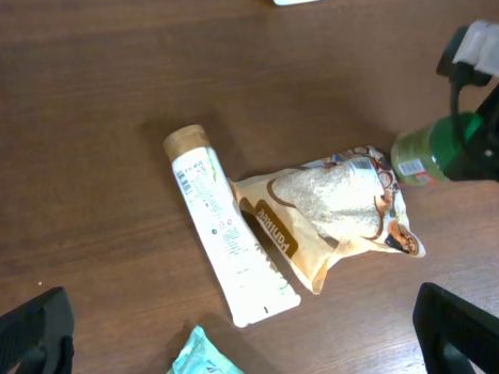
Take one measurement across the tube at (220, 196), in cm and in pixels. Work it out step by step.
Actual size ≈ 20.8 cm
Opposite edges: (191, 125), (269, 316)
Size in the image = √((269 - 191)² + (316 - 125)²) = 206 px
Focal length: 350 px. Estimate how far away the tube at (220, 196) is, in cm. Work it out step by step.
Distance from the camera = focal length · actual size / size in the image = 350 · 20.8 / 206 = 35.3 cm
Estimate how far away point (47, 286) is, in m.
0.351
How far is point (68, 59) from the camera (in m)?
0.413
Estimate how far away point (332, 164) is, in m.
0.415
